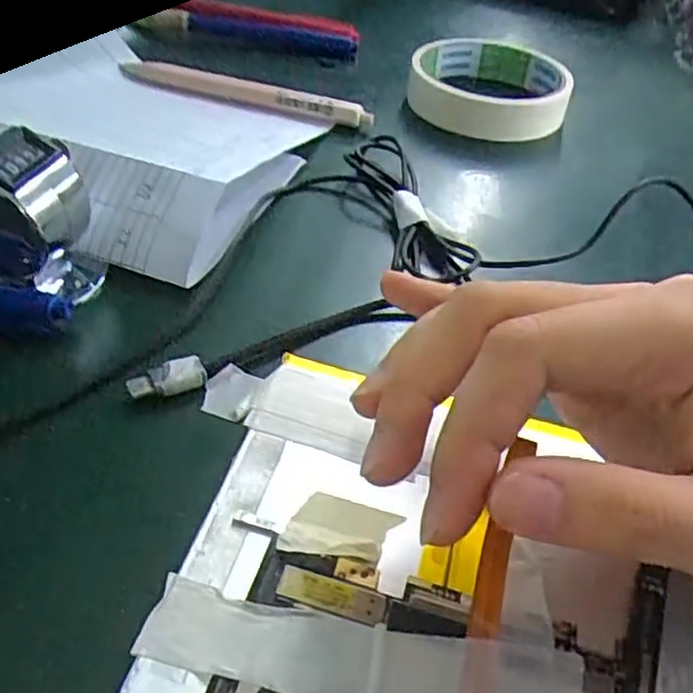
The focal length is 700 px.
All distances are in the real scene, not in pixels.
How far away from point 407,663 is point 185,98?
0.318 m

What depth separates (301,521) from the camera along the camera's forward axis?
18.7 cm

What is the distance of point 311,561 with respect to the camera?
0.176m

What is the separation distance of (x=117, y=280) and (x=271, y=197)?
0.078 metres

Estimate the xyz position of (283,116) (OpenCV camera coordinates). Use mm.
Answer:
(-33, -120, 366)

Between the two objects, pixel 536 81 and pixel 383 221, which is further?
pixel 536 81

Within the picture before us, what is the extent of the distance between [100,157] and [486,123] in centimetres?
19.5

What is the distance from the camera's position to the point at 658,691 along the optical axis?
16.2cm

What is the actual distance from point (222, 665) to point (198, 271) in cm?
14.4

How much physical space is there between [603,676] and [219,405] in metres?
0.128

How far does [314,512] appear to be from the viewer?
190mm

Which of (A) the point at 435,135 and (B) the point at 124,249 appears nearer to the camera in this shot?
(B) the point at 124,249

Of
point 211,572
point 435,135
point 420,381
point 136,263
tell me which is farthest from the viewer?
point 435,135

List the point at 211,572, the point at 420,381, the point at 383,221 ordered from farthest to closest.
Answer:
1. the point at 383,221
2. the point at 211,572
3. the point at 420,381

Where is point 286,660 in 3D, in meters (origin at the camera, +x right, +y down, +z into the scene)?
(-0.013, 0.071, 0.157)

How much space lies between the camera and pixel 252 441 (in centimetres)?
20.5

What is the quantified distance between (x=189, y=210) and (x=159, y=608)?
14.7 centimetres

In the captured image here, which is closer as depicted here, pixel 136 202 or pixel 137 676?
pixel 137 676

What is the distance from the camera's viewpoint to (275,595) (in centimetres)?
17.0

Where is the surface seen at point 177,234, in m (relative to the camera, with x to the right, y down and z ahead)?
(-0.062, -0.041, 0.257)

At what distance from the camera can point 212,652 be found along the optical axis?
0.159m

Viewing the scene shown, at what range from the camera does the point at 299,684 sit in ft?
0.504

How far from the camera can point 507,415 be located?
0.134 m
